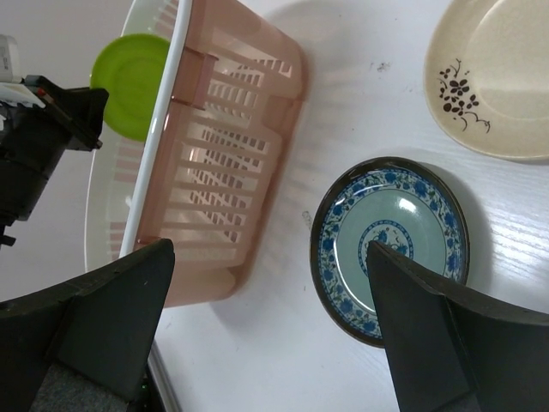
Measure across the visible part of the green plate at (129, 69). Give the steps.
Actual size ~ 13.4 cm
Edges: (113, 129), (137, 34)
Apparent size = sqrt((137 - 113)**2 + (129 - 34)**2) = 98 px
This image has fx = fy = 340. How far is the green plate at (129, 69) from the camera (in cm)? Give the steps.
Distance = focal length * actual size / apparent size = 340 * 13.4 / 98 = 46.5 cm
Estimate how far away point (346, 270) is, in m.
0.308
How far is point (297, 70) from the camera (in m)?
0.372
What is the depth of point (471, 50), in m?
0.243
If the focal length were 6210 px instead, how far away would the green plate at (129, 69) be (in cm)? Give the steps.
Distance = focal length * actual size / apparent size = 6210 * 13.4 / 98 = 849.1 cm
